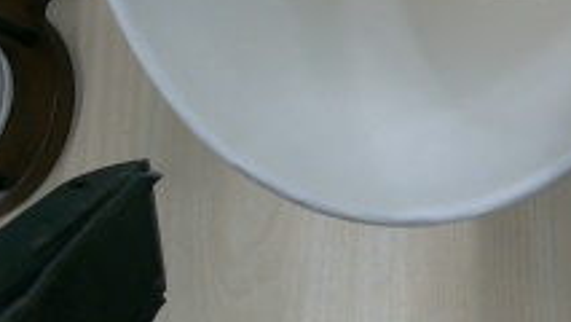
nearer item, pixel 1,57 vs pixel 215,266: Pixel 215,266
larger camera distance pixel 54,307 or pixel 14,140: Pixel 14,140
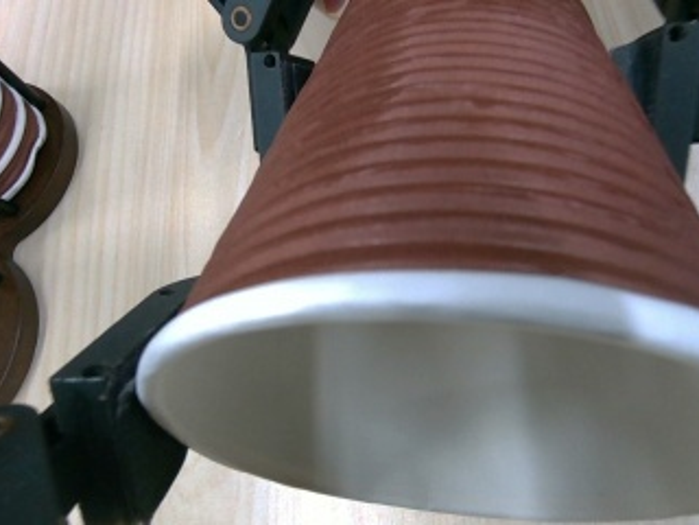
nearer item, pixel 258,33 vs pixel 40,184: Pixel 258,33
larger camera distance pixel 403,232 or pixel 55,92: Pixel 55,92
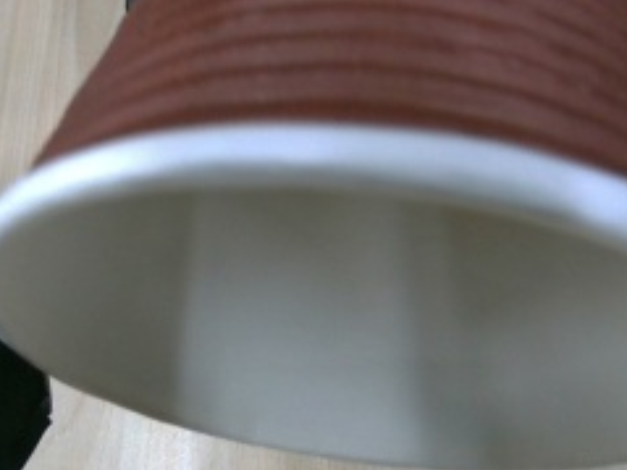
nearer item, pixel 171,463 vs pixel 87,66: Pixel 171,463
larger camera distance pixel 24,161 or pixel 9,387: Pixel 24,161
